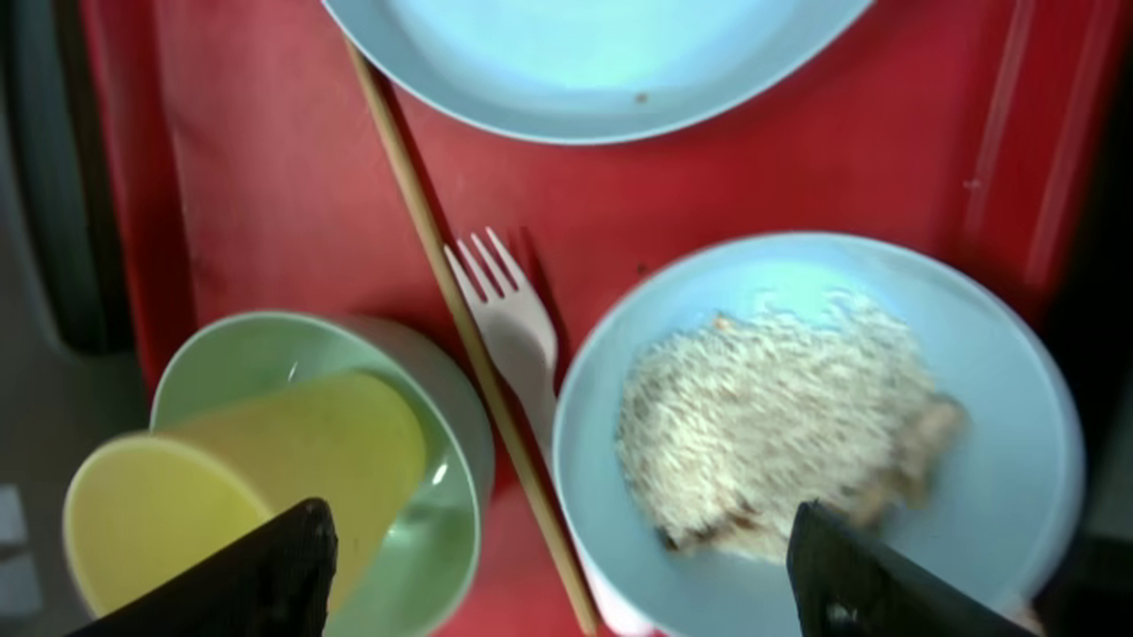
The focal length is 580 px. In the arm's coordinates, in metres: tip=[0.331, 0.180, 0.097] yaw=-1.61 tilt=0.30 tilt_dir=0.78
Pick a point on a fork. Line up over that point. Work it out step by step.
Fork: at (508, 312)
Where the gripper would land: (620, 377)
Gap right in the picture ≈ -0.042 m
Gap up in the picture ≈ 0.012 m
Picture right, in the arm's axes = (cos(yaw), sin(yaw)) = (cos(-1.61), sin(-1.61)) = (-0.039, -0.999)
Picture up, in the arm's axes = (-sin(yaw), cos(yaw)) = (0.999, -0.039)
Move = gap right × picture right + gap up × picture up = -0.042 × (-0.039, -0.999) + 0.012 × (0.999, -0.039) = (0.014, 0.041) m
Goal = tip + move = (0.331, 0.180) + (0.014, 0.041) = (0.345, 0.221) m
Length of the move = √(0.014² + 0.041²) = 0.043 m
Lined up before moving (within 0.02 m)? 0.043 ≥ 0.02, so no
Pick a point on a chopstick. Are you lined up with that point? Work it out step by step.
Chopstick: at (540, 501)
Where the gripper would land: (620, 377)
Gap right in the picture ≈ -0.031 m
Gap up in the picture ≈ -0.058 m
Picture right, in the arm's axes = (cos(yaw), sin(yaw)) = (cos(-1.61), sin(-1.61)) = (-0.039, -0.999)
Picture up, in the arm's axes = (-sin(yaw), cos(yaw)) = (0.999, -0.039)
Move = gap right × picture right + gap up × picture up = -0.031 × (-0.039, -0.999) + (-0.058) × (0.999, -0.039) = (-0.057, 0.033) m
Goal = tip + move = (0.331, 0.180) + (-0.057, 0.033) = (0.274, 0.213) m
Length of the move = √((-0.057)² + 0.033²) = 0.066 m
Lined up (within 0.02 m)? 0.066 ≥ 0.02, so no
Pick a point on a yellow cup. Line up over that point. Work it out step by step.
Yellow cup: at (174, 489)
Where the gripper would land: (620, 377)
Gap right in the picture ≈ -0.109 m
Gap up in the picture ≈ -0.022 m
Picture right, in the arm's axes = (cos(yaw), sin(yaw)) = (cos(-1.61), sin(-1.61)) = (-0.039, -0.999)
Picture up, in the arm's axes = (-sin(yaw), cos(yaw)) = (0.999, -0.039)
Move = gap right × picture right + gap up × picture up = -0.109 × (-0.039, -0.999) + (-0.022) × (0.999, -0.039) = (-0.018, 0.110) m
Goal = tip + move = (0.331, 0.180) + (-0.018, 0.110) = (0.313, 0.290) m
Length of the move = √((-0.018)² + 0.110²) = 0.111 m
Lined up before moving (within 0.02 m)? 0.111 ≥ 0.02, so no
